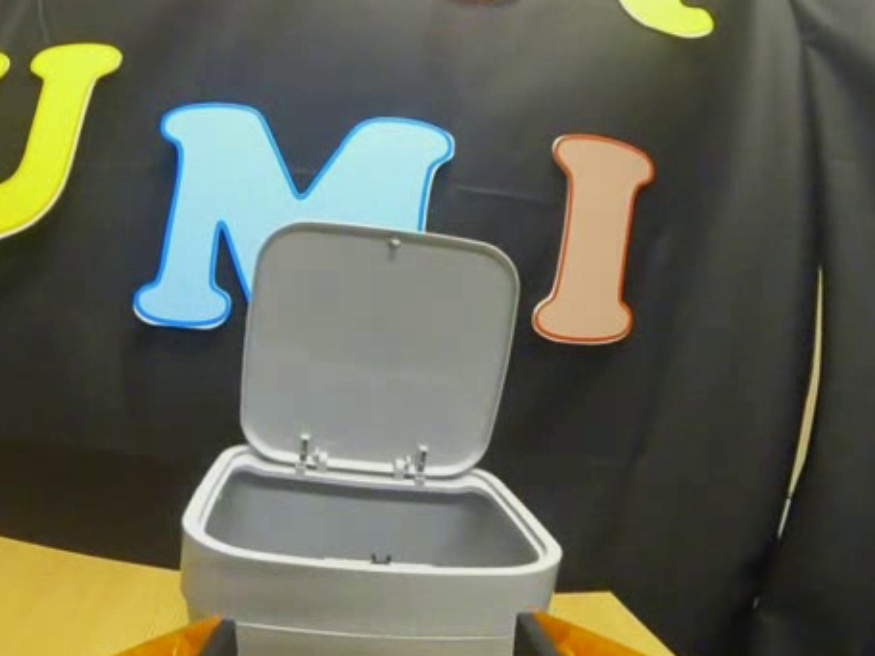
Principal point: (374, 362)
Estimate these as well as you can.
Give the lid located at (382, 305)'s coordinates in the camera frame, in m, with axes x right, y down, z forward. (0.005, -0.049, 0.432)
